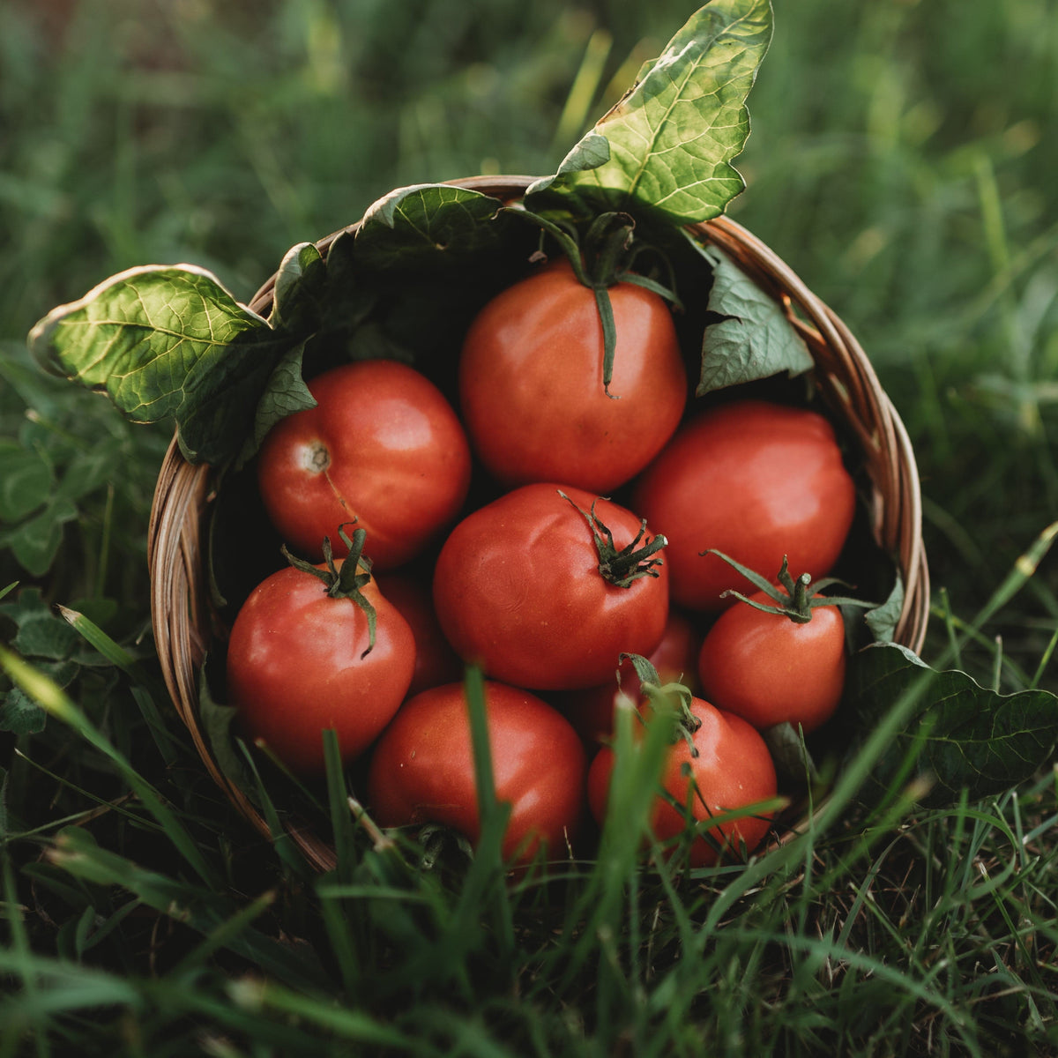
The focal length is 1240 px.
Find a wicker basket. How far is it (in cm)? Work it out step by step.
Pixel: (830, 377)
Endpoints: (153, 605), (883, 393)
Apparent size = √((883 − 153)² + (605 − 393)²) = 760 px
Physical size ≈ 25.4 cm
Distance = focal length × physical size / apparent size = 1240 × 25.4 / 760 = 41.4 cm
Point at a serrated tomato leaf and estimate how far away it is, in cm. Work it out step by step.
Pixel: (173, 351)
Endpoints: (33, 328), (271, 368)
Apparent size = √((271 − 33)² + (368 − 328)²) = 241 px
Physical size ≈ 7.3 cm
Distance = focal length × physical size / apparent size = 1240 × 7.3 / 241 = 37.6 cm
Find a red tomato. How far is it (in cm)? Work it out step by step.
Pixel: (544, 589)
Endpoints: (438, 557), (662, 625)
Apparent size = √((662 − 438)² + (625 − 557)²) = 234 px
Physical size ≈ 7.3 cm
Distance = focal length × physical size / apparent size = 1240 × 7.3 / 234 = 38.7 cm
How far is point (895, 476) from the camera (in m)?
0.42
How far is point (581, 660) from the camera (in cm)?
38.6
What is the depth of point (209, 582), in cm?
40.6
